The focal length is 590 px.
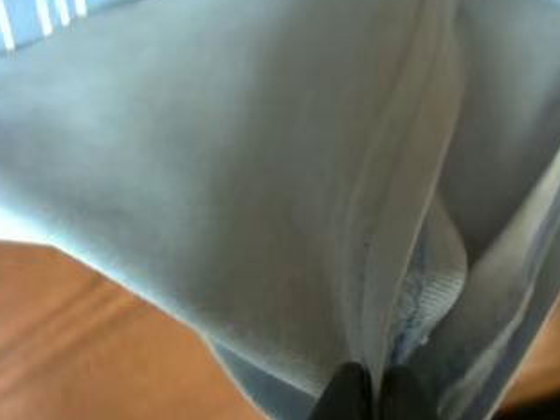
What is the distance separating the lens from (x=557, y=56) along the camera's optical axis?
0.790ft

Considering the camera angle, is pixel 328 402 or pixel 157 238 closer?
pixel 328 402

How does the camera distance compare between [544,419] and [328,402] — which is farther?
[544,419]

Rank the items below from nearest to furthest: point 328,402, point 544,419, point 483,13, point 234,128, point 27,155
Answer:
point 328,402
point 483,13
point 234,128
point 27,155
point 544,419

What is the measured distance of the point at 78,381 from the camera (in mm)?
386

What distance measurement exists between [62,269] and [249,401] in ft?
0.45

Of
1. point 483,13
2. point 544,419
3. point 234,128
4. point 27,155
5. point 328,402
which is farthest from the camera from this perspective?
point 544,419

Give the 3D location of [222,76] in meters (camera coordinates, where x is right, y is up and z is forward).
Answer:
(-0.024, 0.058, 0.260)

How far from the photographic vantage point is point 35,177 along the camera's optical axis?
11.41 inches

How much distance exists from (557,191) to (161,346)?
0.790 feet

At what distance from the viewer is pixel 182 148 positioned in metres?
0.28

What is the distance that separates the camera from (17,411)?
0.41m

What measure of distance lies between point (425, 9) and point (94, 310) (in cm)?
24.6

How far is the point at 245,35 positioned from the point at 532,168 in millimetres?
143

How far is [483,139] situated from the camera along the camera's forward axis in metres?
0.26

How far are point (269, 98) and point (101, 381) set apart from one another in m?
0.22

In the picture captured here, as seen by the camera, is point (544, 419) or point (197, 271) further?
point (544, 419)

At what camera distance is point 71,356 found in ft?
1.23

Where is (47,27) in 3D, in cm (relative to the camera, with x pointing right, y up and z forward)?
(-10.0, 8.0, 27.0)

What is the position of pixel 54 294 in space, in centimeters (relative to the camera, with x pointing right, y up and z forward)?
(-12.2, -4.6, 35.0)

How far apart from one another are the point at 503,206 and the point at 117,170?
181 millimetres

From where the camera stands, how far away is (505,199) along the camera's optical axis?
263 mm

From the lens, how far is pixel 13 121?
0.936 ft
